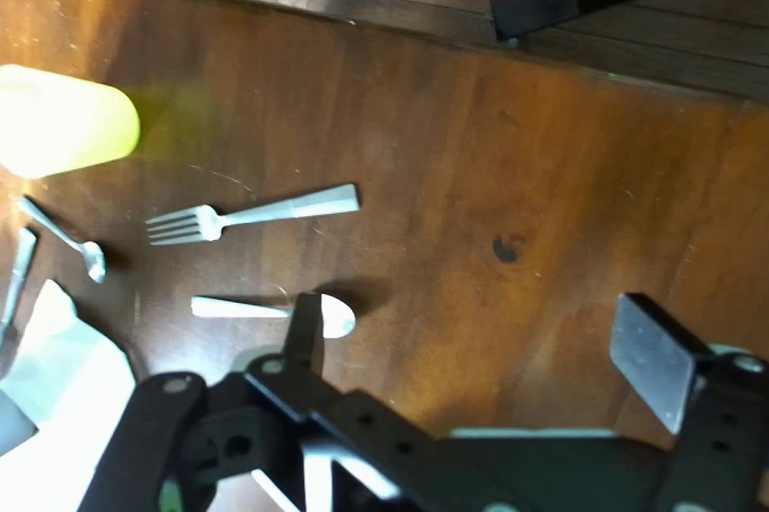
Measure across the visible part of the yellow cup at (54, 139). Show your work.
True span ≈ 7.4 cm
Opposite edges: (47, 175), (68, 76)
Span in the image = sqrt((68 - 47)^2 + (175 - 76)^2) = 101 px
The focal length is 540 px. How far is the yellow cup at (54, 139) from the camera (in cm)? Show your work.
Depth = focal length * true span / span in the image = 540 * 7.4 / 101 = 39.6 cm
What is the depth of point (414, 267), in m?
0.39
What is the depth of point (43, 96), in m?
0.38
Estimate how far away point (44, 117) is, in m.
0.39
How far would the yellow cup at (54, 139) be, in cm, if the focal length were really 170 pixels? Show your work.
Depth = focal length * true span / span in the image = 170 * 7.4 / 101 = 12.5 cm
